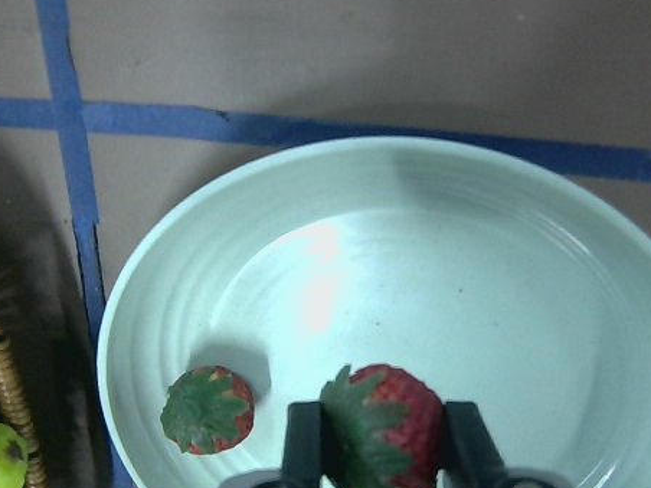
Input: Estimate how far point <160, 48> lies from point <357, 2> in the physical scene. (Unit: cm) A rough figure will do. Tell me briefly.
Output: It's about 6 centimetres.
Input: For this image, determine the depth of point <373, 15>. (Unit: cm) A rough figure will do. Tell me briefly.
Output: Maybe 18 centimetres.
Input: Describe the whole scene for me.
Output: A robot or hand-held gripper with dark fingers is holding a red strawberry with green leaves over a pale green, round dish, and another strawberry rests in the dish. The dish sits on a grey surface marked with crossing strips of blue tape. At the left edge, part of a woven-looking rim and something yellow-green can be seen.
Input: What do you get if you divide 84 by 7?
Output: Dividing 84 by 7 gives 12.
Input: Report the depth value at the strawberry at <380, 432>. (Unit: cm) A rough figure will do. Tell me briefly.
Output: Somewhere near 14 centimetres.
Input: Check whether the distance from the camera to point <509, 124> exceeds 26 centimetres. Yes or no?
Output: No.
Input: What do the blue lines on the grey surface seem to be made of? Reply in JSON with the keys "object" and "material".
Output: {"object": "blue lines", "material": "adhesive tape"}
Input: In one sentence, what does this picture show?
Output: It shows a gripper holding a strawberry over a pale green dish that already has another strawberry in it.
